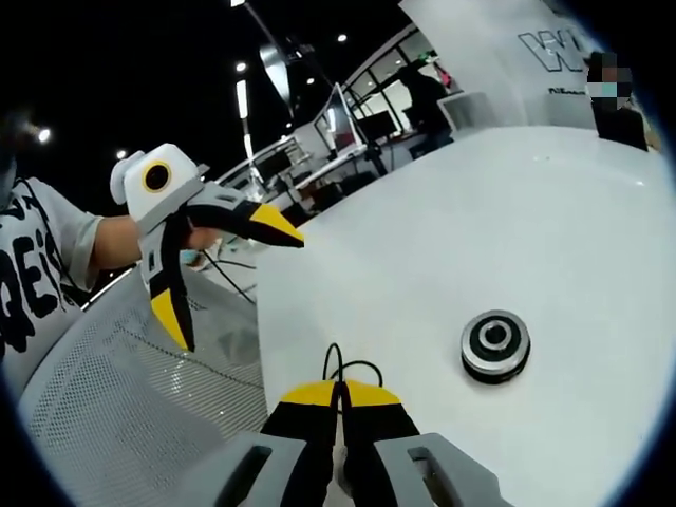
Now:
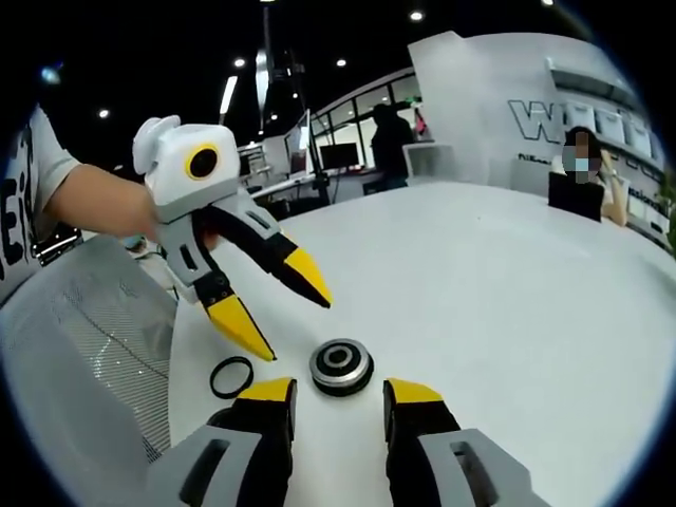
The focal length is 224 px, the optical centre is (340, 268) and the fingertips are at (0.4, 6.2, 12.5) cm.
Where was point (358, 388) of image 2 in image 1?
[514, 373]
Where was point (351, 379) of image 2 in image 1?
[512, 363]
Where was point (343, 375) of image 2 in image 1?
[503, 359]
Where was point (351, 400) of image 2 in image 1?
[504, 388]
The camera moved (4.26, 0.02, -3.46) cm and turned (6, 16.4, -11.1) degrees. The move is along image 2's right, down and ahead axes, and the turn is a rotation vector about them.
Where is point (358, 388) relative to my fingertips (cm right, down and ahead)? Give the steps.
In image 1: (514, 373)
Lens distortion: too large to triangulate
Depth by eye ≈ 13.4 cm
Right of the camera ≈ 1.2 cm
Down from the camera ≈ 8.0 cm
From the fingertips = (right, down, depth) - fingertips = (1.2, 8.0, 13.4) - (0.4, 6.2, 12.5) = (0.8, 1.8, 0.9) cm
Between the fingers? no
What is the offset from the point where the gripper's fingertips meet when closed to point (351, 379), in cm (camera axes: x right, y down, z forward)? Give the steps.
In image 1: (512, 363)
Lens distortion: too large to triangulate
Depth by eye ≈ 13.0 cm
Right of the camera ≈ 0.7 cm
Down from the camera ≈ 7.1 cm
From the fingertips = (right, down, depth) - fingertips = (0.7, 7.1, 13.0) - (0.4, 6.2, 12.5) = (0.3, 0.9, 0.5) cm
Between the fingers? yes
